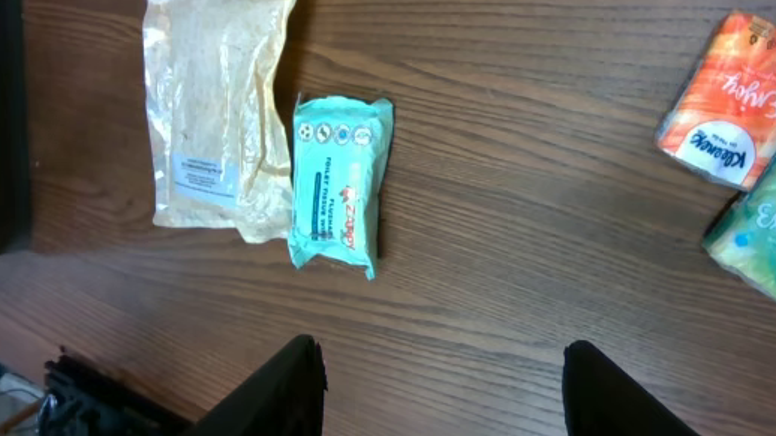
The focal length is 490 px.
- Would a 0.09m advance of the TCP along its approach vector fall short of the orange tissue pack at pixel (764,66)? Reply YES or NO.
= YES
- Which direction, left or right, aligns the end effector with the orange tissue pack at pixel (764,66)?
= right
